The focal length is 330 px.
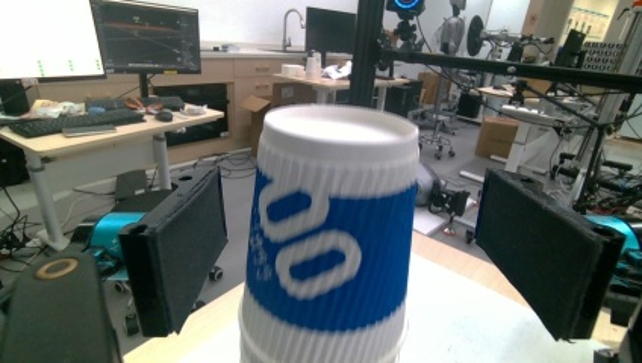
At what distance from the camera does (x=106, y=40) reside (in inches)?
57.88

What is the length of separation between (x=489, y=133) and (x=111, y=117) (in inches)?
128.92

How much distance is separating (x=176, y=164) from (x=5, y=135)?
1.478 m

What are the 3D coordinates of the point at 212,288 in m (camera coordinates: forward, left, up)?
(1.453, 0.481, -0.475)

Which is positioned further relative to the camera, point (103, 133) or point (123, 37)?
point (123, 37)

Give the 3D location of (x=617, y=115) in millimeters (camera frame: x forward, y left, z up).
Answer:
(1564, -1418, 314)

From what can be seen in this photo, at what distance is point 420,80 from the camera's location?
16.332 ft

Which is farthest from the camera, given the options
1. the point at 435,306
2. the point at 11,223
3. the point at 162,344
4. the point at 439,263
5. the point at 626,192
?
the point at 626,192

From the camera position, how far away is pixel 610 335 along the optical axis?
53.3 cm

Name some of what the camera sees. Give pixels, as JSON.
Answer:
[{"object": "blue-banded top cup", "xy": [332, 242]}]

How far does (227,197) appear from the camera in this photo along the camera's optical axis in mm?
2206

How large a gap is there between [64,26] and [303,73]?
1436mm

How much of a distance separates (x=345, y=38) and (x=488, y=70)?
226.8cm

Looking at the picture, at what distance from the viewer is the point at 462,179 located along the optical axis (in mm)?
2759

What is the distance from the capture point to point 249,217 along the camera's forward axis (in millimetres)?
2008

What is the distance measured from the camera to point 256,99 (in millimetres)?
2641

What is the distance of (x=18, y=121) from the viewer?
4.007 feet

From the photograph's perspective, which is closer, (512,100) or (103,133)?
(103,133)
